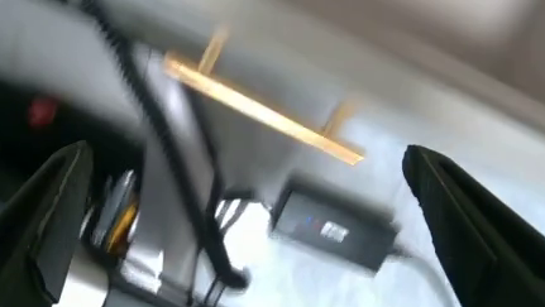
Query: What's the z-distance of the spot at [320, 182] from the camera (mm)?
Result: 746mm
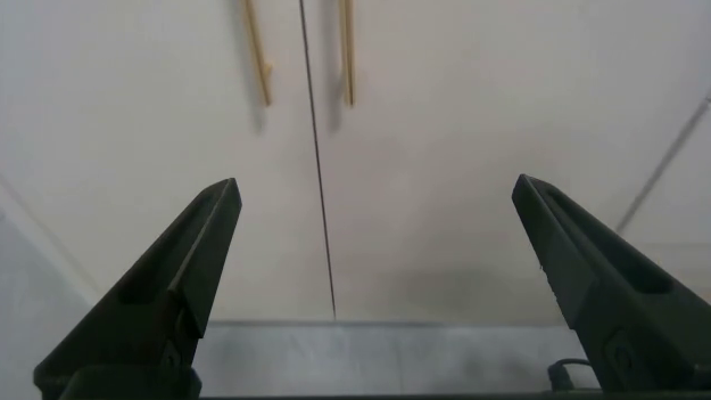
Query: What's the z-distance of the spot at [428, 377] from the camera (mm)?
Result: 698mm
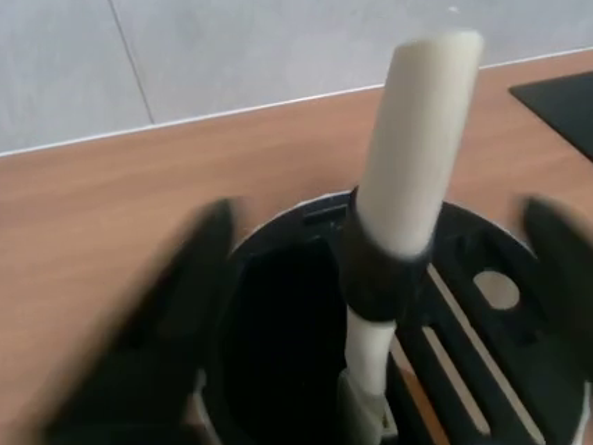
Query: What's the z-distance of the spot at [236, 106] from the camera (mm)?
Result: 620mm
